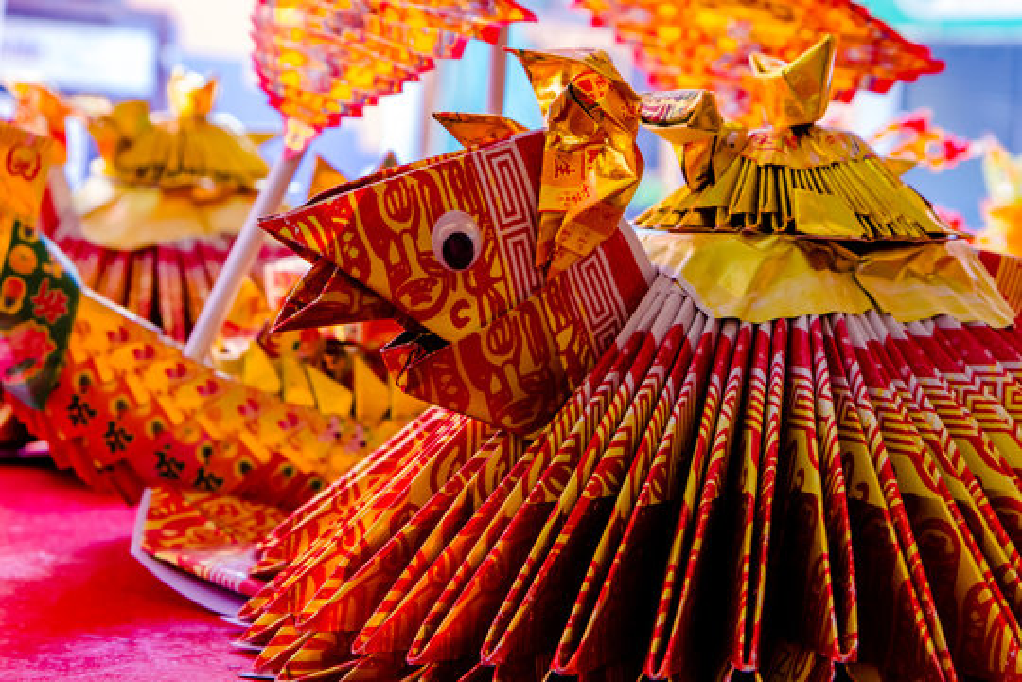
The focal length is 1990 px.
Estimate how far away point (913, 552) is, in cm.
69.8
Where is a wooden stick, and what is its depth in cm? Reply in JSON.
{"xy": [241, 258], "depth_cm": 103.5}
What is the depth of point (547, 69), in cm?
74.9
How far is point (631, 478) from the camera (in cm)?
71.6
